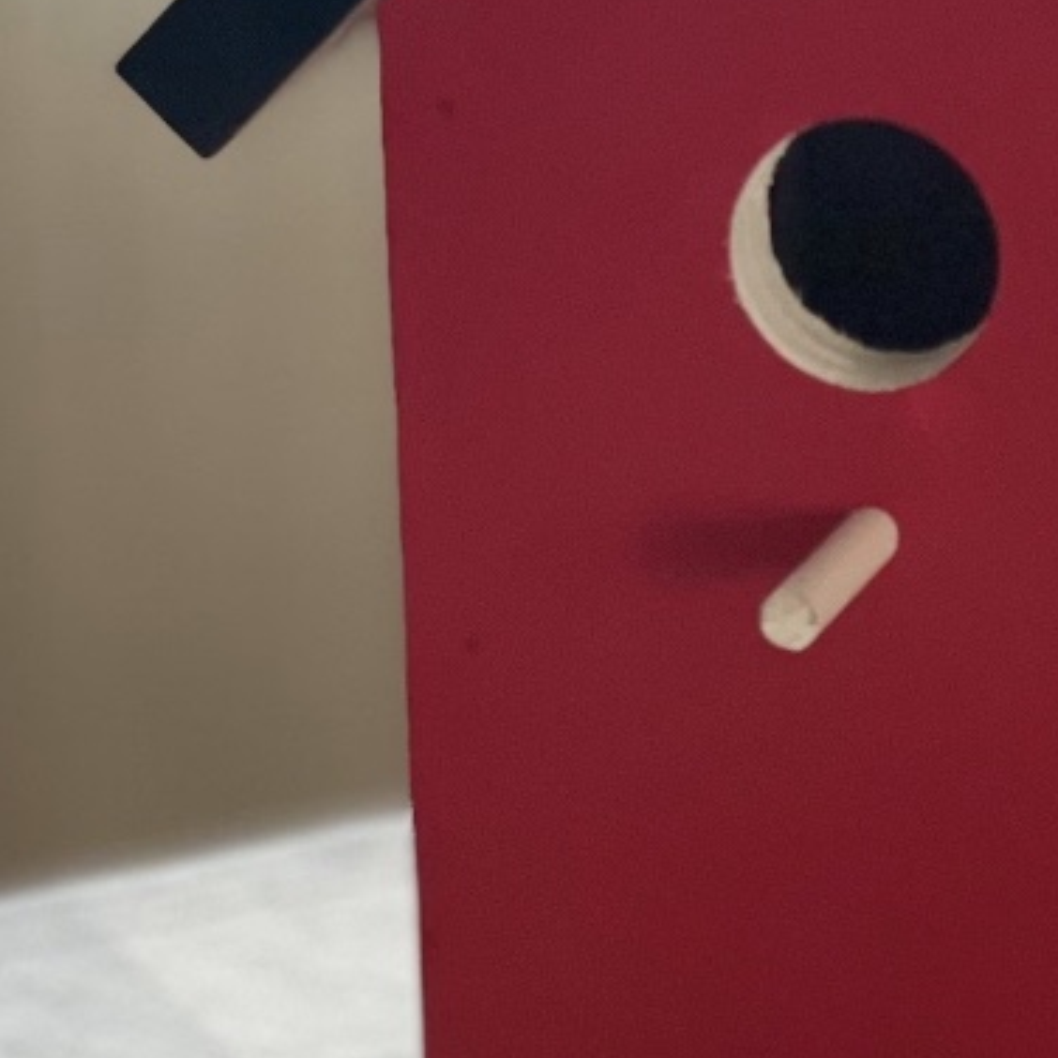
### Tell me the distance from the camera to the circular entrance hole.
25 inches

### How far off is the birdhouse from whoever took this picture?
24 inches

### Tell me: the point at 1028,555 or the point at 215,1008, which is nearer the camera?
The point at 1028,555

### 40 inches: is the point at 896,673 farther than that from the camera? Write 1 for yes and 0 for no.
0

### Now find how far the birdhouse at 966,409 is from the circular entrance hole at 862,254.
2 inches

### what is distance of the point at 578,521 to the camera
24 inches

